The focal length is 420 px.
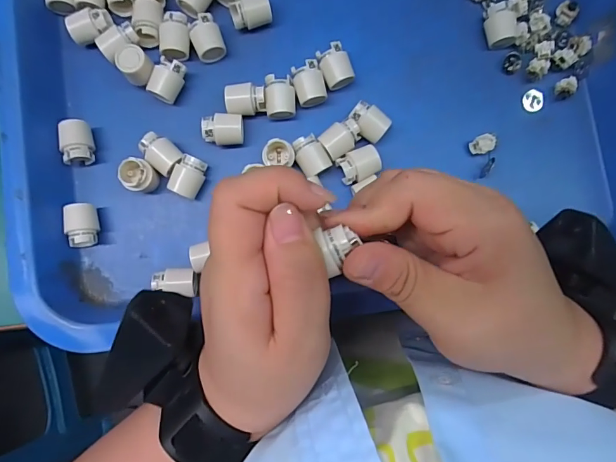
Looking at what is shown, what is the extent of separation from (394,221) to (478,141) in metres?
0.16

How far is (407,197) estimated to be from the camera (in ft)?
0.54

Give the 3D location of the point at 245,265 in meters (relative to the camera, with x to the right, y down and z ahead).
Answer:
(-0.023, 0.013, 0.154)

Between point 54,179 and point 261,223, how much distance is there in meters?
0.20

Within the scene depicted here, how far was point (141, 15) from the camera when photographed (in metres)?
0.29

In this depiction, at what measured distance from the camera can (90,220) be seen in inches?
11.26

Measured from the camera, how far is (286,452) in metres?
0.17

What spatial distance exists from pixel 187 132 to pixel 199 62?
0.05m

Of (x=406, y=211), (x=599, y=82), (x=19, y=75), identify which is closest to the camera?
(x=406, y=211)

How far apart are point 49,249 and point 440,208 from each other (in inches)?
9.56

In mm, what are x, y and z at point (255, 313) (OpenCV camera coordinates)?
(-20, 31, 156)

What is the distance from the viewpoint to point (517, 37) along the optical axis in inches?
12.01

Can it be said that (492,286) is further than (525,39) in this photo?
No

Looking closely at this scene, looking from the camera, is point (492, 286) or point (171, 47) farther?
point (171, 47)

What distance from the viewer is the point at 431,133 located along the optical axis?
0.31 meters

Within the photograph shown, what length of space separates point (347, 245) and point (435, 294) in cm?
4.1

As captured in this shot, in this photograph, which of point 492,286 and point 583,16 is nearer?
point 492,286

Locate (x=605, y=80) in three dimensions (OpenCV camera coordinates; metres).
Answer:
(0.216, -0.109, 0.303)

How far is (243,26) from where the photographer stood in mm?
296

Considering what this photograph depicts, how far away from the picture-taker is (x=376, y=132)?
0.936 ft

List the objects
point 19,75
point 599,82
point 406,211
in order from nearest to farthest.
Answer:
point 406,211 < point 19,75 < point 599,82

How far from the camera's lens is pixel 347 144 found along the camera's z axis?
284 mm

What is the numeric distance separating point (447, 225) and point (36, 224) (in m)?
0.25
